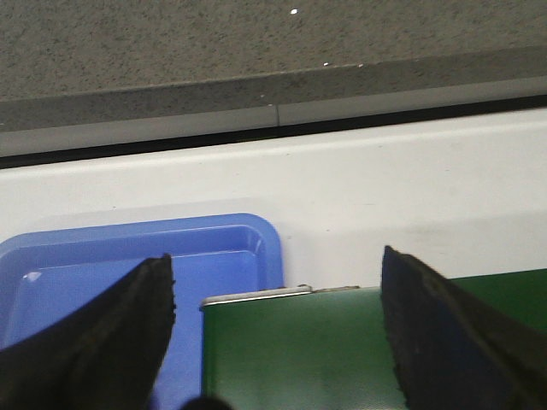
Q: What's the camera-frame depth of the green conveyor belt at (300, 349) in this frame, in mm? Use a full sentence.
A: Measured from the camera, the green conveyor belt at (300, 349) is 272mm away.
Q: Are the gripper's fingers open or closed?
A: The gripper's fingers are open.
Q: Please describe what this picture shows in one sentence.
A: Two dark, blurred gripper fingers are seen over a white surface that holds a blue tray and a dark green, flat-surfaced object, with a speckled grey surface beyond.
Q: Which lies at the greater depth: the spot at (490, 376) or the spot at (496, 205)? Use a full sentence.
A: Comparing how far the spot at (490, 376) and the spot at (496, 205) are from the camera, the farther is the spot at (496, 205).
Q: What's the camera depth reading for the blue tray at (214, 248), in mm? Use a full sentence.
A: Seen from the camera, the blue tray at (214, 248) lies at a depth of 380mm.
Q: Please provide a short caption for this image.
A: Gripper above blue tray and green surface
